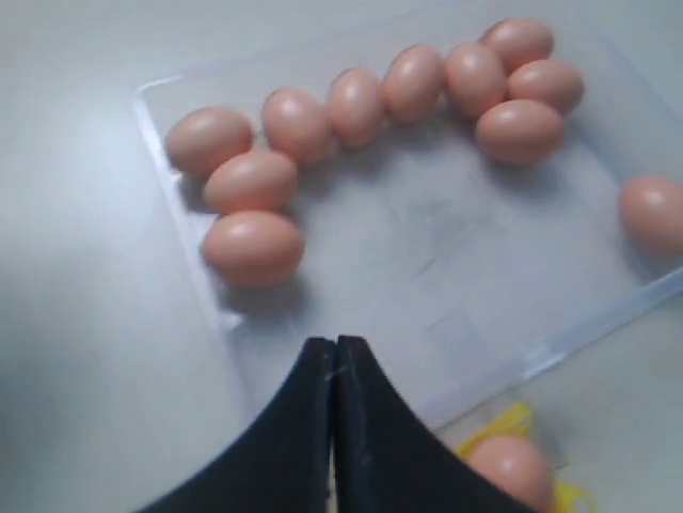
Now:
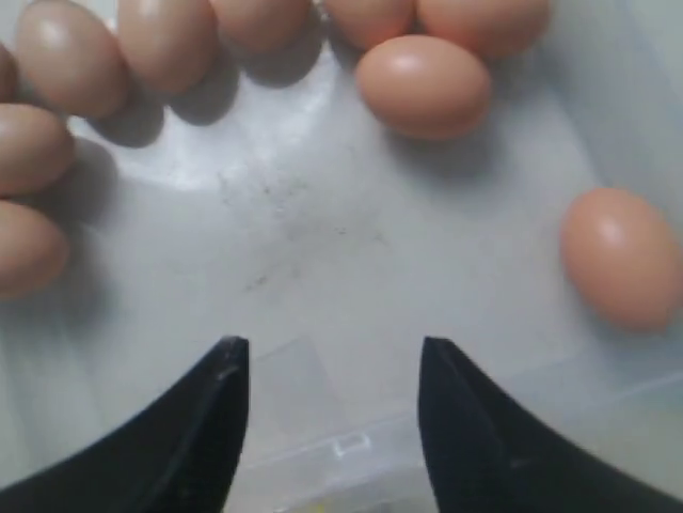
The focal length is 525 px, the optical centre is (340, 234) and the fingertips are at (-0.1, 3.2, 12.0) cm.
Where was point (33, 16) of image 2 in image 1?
[276, 99]
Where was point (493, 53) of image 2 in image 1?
[559, 108]
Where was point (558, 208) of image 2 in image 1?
[604, 204]
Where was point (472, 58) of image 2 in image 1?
[550, 108]
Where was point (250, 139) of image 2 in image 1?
[401, 179]
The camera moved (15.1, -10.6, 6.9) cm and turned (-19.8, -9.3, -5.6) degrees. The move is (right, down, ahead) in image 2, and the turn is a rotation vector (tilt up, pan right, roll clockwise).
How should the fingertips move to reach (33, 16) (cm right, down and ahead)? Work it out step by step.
Match in image 1: (276, 99)
Lens distortion: small
Without the rotation = (276, 99) rotated by (19.8, 9.3, 5.6) degrees = (384, -124)
Parallax in x = 384 - 33 = 351 px
Pixels from centre = 384 - 340 = 44 px
Depth = (focal length * move right - pixels from centre * move ahead) / parallax = (525 * 15.1 - 44 * 6.9) / 351 = (7927.5 - 303.6) / 351 = 7623.9 / 351 = 21.7 cm
Right of the camera = (x - centre x) * depth / focal length = (33 - 340) * 21.7 / 525 = -12.7 cm
Down from the camera = (y - centre y) * depth / focal length = (16 - 234) * 21.7 / 525 = -9.0 cm
From the fingertips = (right, down, depth) - fingertips = (-12.7, -9.0, 21.7) - (-0.1, 3.2, 12.0) = (-12.6, -12.2, 9.7) cm
Between the fingers? no
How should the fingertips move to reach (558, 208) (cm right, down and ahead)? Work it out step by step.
Match in image 1: (604, 204)
Lens distortion: small
Without the rotation = (604, 204) rotated by (19.8, 9.3, 5.6) degrees = (762, 33)
Parallax in x = 762 - 558 = 204 px
Pixels from centre = 762 - 340 = 422 px
Depth = (focal length * move right - pixels from centre * move ahead) / parallax = (525 * 15.1 - 422 * 6.9) / 204 = (7927.5 - 2911.8) / 204 = 5015.7 / 204 = 24.6 cm
Right of the camera = (x - centre x) * depth / focal length = (558 - 340) * 24.6 / 525 = 10.2 cm
Down from the camera = (y - centre y) * depth / focal length = (208 - 234) * 24.6 / 525 = -1.2 cm
From the fingertips = (right, down, depth) - fingertips = (10.2, -1.2, 24.6) - (-0.1, 3.2, 12.0) = (10.3, -4.4, 12.6) cm
Between the fingers? no
